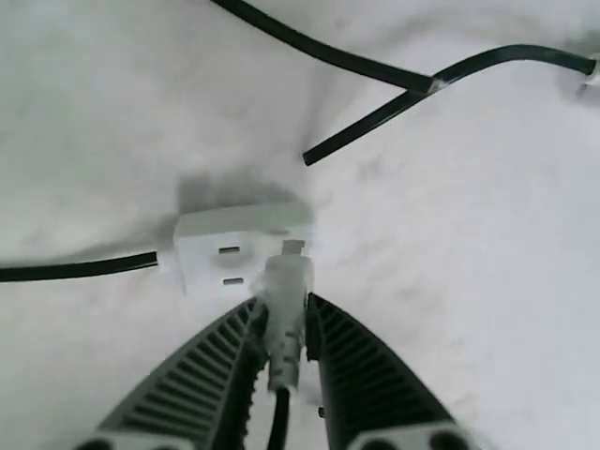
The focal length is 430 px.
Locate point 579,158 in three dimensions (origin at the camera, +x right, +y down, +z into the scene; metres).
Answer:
(0.119, -0.025, 0.177)

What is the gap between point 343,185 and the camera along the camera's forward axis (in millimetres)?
160

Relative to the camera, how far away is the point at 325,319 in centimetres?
11.2

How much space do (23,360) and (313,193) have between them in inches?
5.10

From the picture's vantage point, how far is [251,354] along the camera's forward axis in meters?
0.103

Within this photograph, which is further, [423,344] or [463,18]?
[423,344]

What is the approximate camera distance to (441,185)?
16.9 centimetres

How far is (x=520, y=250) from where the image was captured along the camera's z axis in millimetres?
191

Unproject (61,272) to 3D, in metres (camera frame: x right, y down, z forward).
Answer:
(-0.080, 0.019, 0.150)

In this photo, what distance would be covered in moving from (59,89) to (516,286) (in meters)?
0.202

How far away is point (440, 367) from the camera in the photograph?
213 mm

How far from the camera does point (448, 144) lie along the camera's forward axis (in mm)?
162

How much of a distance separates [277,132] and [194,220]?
4.3cm

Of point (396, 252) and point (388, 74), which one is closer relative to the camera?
point (388, 74)

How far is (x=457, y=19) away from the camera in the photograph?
0.143 metres

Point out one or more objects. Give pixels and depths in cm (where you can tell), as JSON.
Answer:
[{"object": "white socket", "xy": [226, 239], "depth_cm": 14.9}, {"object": "white plug", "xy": [283, 279]}]

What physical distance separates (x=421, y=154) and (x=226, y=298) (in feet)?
0.308
